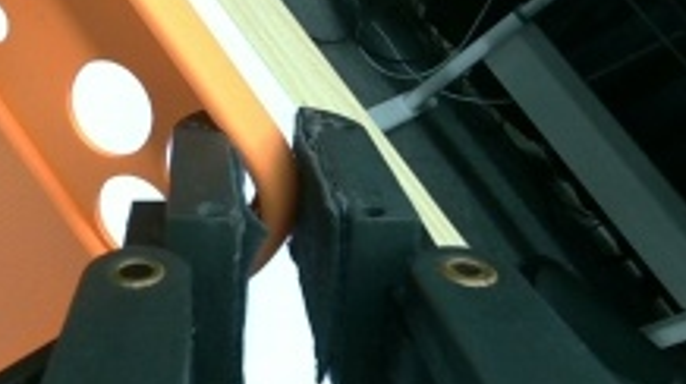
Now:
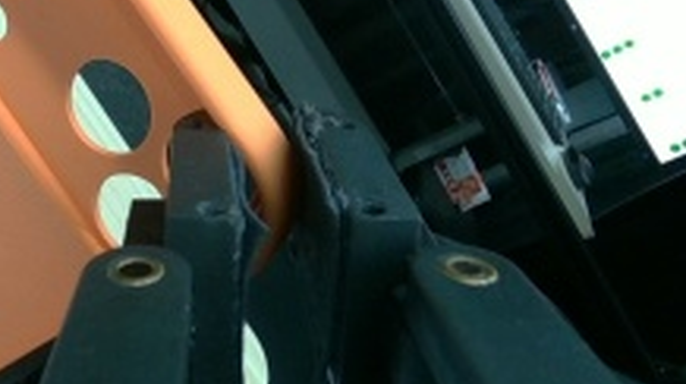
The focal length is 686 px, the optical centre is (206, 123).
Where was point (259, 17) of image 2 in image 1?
[572, 139]
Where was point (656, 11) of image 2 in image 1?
out of view
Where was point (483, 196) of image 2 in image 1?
out of view
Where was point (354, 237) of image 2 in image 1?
on the gripper
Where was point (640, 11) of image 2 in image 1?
out of view
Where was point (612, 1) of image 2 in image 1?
out of view
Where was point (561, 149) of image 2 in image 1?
out of view
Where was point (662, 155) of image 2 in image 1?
out of view
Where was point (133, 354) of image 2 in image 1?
on the gripper
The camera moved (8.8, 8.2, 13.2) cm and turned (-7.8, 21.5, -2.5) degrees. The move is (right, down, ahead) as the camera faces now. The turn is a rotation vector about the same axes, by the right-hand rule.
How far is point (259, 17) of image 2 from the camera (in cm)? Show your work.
Same point in image 1: (572, 139)
Lens distortion: small
Corrected for the turn = (572, 139) rotated by (7.8, -21.5, 2.5) degrees = (287, 57)
Parallax in y = 57 - 17 = 40 px
Pixels from centre = 57 - 123 = -66 px
Depth = (focal length * move down - pixels from centre * move ahead) / parallax = (686 * 8.2 - (-66) * 13.2) / 40 = (5625.2 - (-871.2)) / 40 = 6496.4 / 40 = 162.4 cm
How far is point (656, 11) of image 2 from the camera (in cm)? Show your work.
Same point in image 1: out of view, so can't triangulate
Estimated depth ~ 125.1 cm
